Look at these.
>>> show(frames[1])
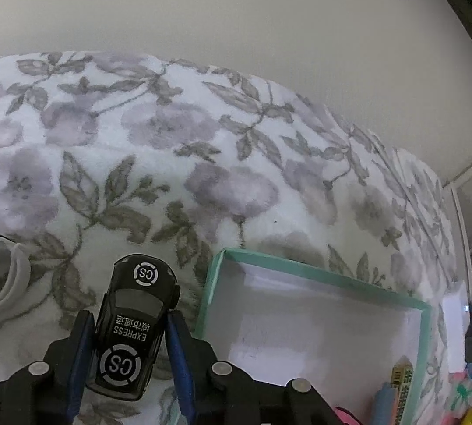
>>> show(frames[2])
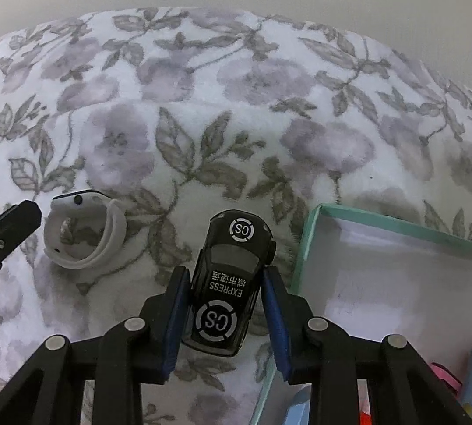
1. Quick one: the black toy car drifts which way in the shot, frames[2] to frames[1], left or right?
Left.
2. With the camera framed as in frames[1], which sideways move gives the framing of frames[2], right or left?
Left.
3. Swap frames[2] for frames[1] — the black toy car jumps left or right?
Left.
